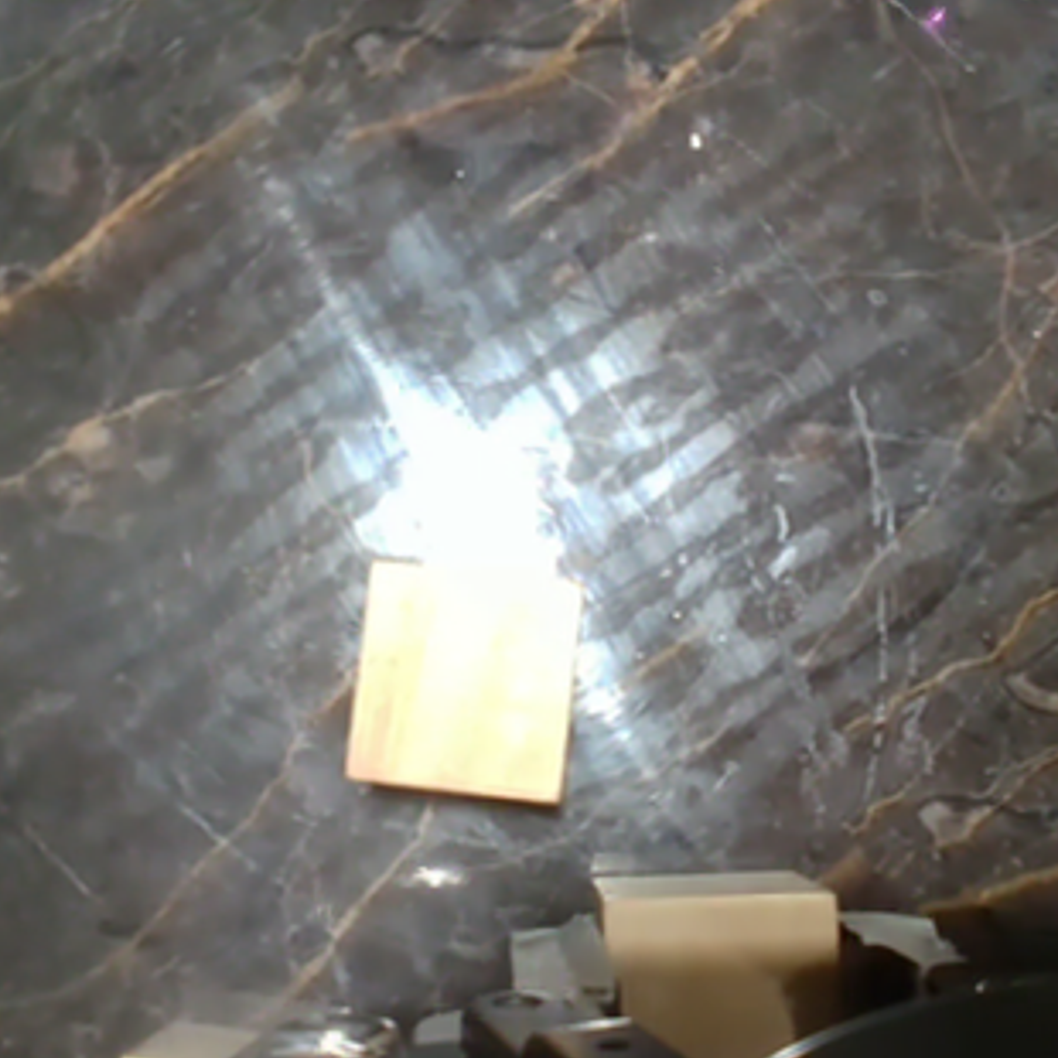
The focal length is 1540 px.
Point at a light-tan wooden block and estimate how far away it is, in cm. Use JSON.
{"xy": [469, 656], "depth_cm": 20.6}
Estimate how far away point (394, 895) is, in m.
0.234
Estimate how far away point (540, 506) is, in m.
0.237
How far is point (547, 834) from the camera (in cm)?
23.3
